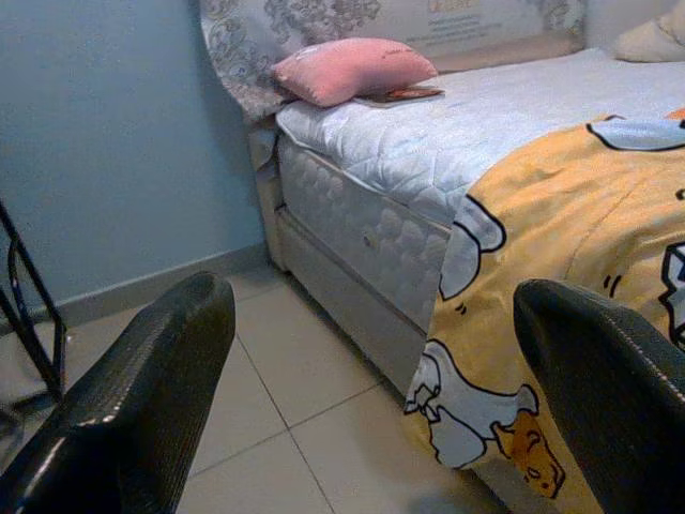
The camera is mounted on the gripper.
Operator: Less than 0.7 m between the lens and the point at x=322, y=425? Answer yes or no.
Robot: no
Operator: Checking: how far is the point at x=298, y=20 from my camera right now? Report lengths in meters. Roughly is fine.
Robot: The point at x=298, y=20 sits about 1.18 m away.
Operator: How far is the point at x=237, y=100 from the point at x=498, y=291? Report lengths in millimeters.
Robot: It comes to 871 mm.
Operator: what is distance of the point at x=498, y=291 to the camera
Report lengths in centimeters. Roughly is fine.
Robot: Looks like 51 cm.
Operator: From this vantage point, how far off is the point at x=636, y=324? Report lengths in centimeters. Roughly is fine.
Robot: It's roughly 7 cm from the lens.
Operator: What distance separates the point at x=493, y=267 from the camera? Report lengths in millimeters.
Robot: Maybe 523 mm.
